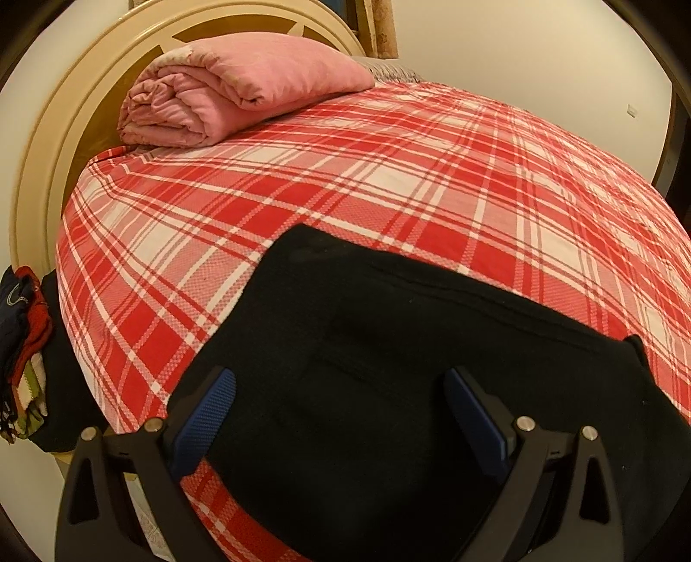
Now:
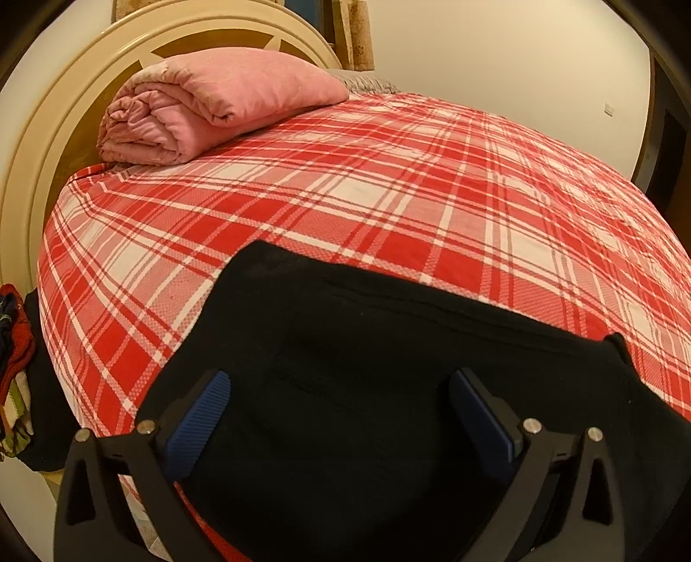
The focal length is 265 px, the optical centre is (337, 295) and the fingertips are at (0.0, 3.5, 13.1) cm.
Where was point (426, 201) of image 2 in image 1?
[460, 193]
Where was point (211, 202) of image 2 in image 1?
[243, 184]
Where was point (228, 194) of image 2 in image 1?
[261, 177]
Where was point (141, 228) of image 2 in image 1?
[169, 210]
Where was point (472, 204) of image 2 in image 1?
[503, 199]
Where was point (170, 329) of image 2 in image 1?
[204, 311]
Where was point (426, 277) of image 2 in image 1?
[464, 268]
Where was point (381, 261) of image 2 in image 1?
[420, 251]
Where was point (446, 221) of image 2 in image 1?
[480, 215]
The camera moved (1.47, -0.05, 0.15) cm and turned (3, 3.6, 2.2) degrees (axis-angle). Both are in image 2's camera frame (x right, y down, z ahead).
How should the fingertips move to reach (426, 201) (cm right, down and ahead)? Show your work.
Same point in image 1: (460, 193)
Lens distortion: too large to triangulate
Estimated depth ≈ 22.7 cm
Right of the camera ≈ 8.3 cm
Down from the camera ≈ -8.7 cm
Offset = (right, down, depth) − fingertips = (8.3, -8.7, 22.7) − (0.0, 3.5, 13.1) = (8.3, -12.2, 9.6) cm
Between the fingers? no
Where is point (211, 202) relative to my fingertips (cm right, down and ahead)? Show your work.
Same point in image 1: (243, 184)
Lens distortion: too large to triangulate
Estimated depth ≈ 23.8 cm
Right of the camera ≈ -12.9 cm
Down from the camera ≈ -9.5 cm
Offset = (right, down, depth) − fingertips = (-12.9, -9.5, 23.8) − (0.0, 3.5, 13.1) = (-12.9, -13.0, 10.7) cm
Between the fingers? no
